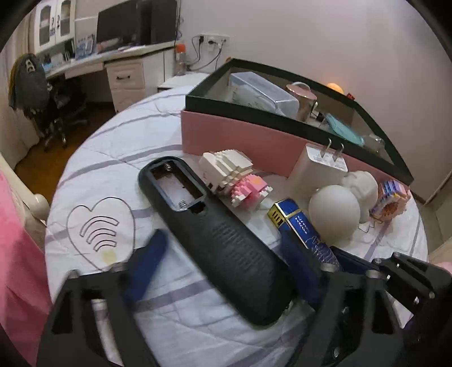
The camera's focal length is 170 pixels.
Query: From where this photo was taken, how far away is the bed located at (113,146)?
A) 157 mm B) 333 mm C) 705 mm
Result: A)
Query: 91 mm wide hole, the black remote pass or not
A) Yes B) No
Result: A)
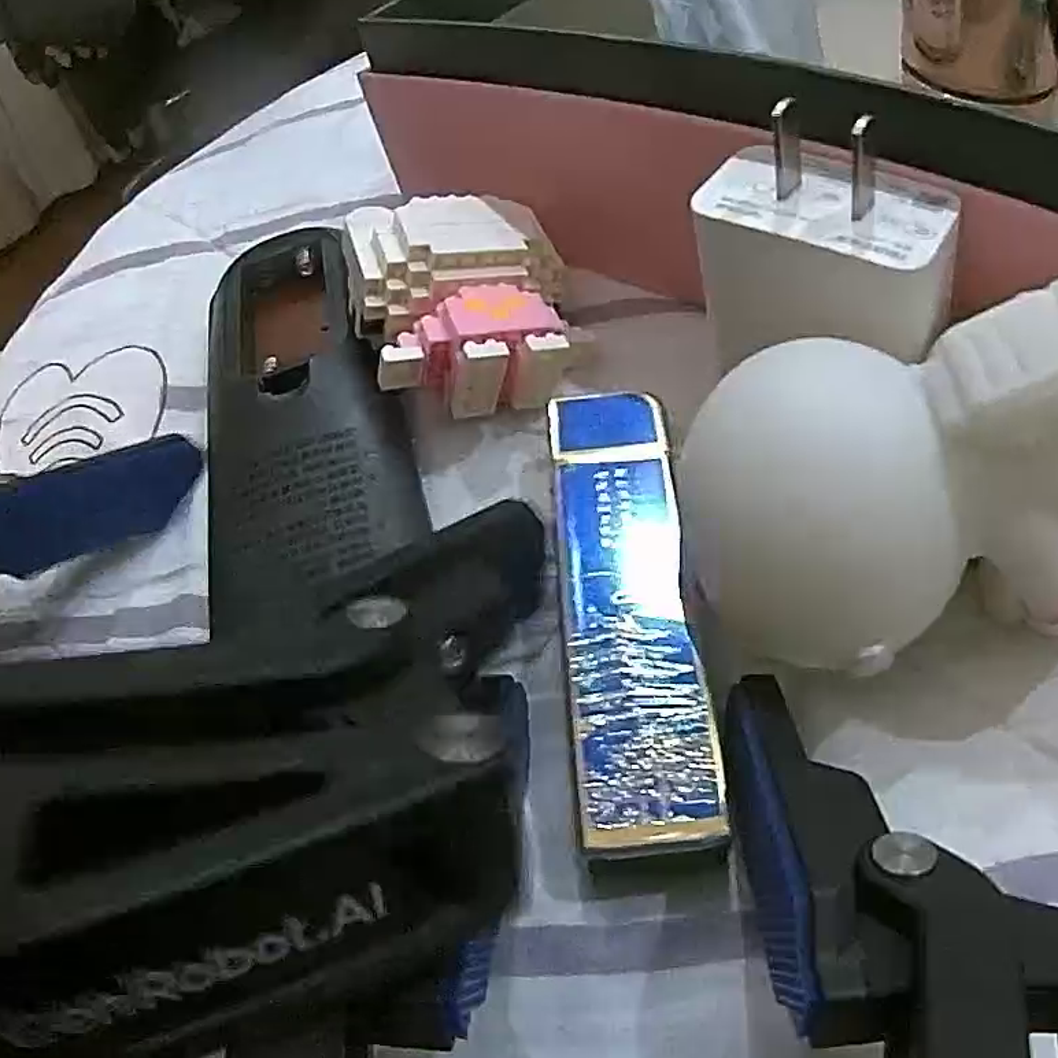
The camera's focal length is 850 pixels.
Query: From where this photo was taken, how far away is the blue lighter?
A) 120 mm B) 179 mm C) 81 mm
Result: A)
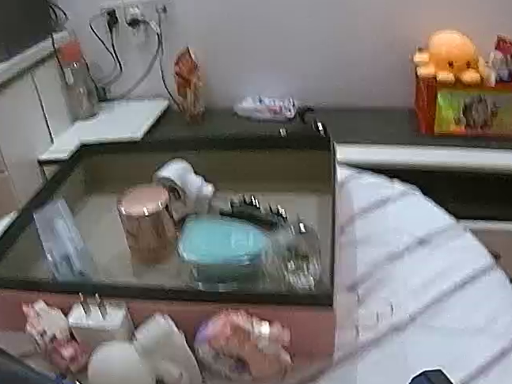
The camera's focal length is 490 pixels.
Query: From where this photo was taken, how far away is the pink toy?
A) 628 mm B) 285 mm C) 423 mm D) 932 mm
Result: B)
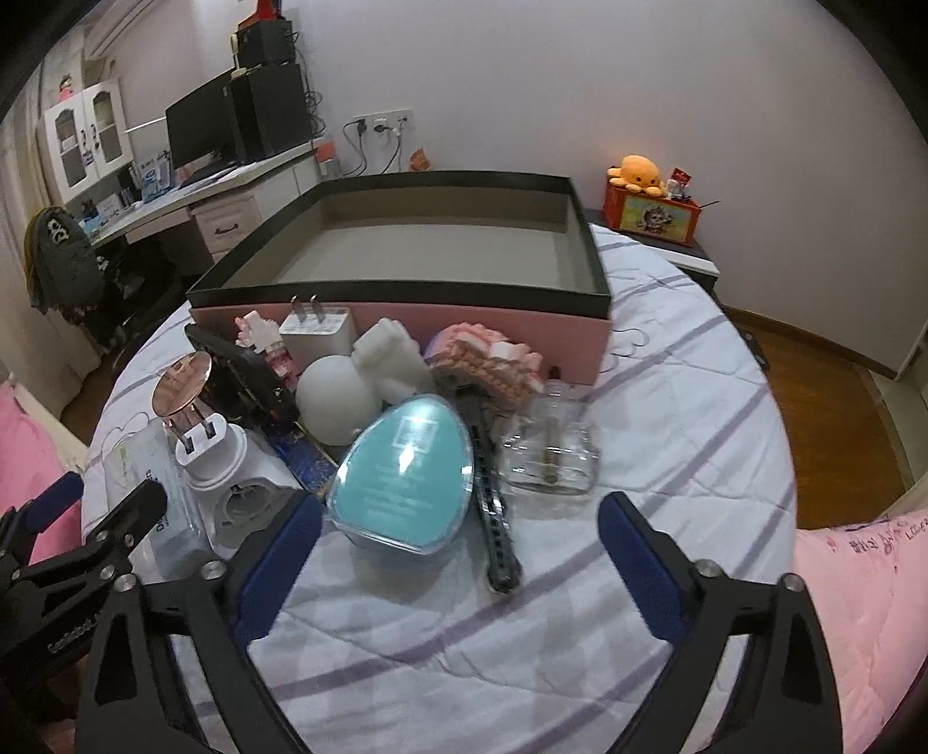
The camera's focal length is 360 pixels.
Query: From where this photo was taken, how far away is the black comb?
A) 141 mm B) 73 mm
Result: A)
